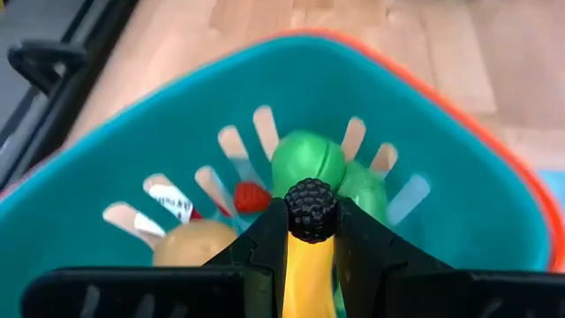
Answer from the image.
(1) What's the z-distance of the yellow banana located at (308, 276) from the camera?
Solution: The z-distance from the camera to the yellow banana located at (308, 276) is 15.5 centimeters.
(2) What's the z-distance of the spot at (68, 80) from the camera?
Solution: The z-distance from the camera to the spot at (68, 80) is 27.0 centimeters.
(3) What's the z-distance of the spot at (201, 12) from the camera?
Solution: The z-distance from the camera to the spot at (201, 12) is 33.0 centimeters.
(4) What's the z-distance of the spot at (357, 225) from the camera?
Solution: The z-distance from the camera to the spot at (357, 225) is 7.9 centimeters.
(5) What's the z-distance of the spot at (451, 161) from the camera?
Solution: The z-distance from the camera to the spot at (451, 161) is 13.7 centimeters.
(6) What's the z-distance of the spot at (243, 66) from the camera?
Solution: The z-distance from the camera to the spot at (243, 66) is 15.5 centimeters.
